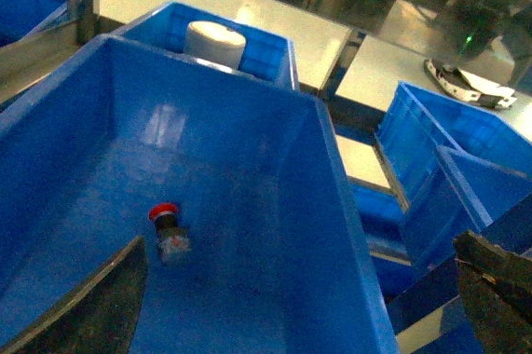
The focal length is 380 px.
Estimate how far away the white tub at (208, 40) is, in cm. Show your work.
Actual size ≈ 14.0 cm
Edges: (185, 33), (243, 52)
Apparent size = √((243 - 185)² + (52 - 33)²) = 61 px
Distance = focal length · actual size / apparent size = 380 · 14.0 / 61 = 87.2 cm
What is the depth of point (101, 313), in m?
0.077
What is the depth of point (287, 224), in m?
0.558
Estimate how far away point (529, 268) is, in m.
0.079
